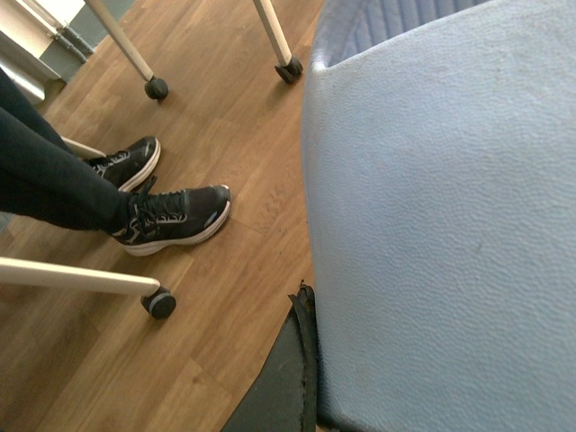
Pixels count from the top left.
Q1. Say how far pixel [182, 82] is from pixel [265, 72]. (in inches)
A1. Approx. 11.2 in

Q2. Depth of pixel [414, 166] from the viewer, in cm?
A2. Approx. 6.2 cm

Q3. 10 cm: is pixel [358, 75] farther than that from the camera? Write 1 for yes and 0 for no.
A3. 0

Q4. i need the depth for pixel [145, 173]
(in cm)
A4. Approx. 83.2 cm

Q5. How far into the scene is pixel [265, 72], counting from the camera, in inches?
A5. Approx. 33.2 in

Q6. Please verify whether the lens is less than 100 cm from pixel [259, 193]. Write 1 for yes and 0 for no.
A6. 1

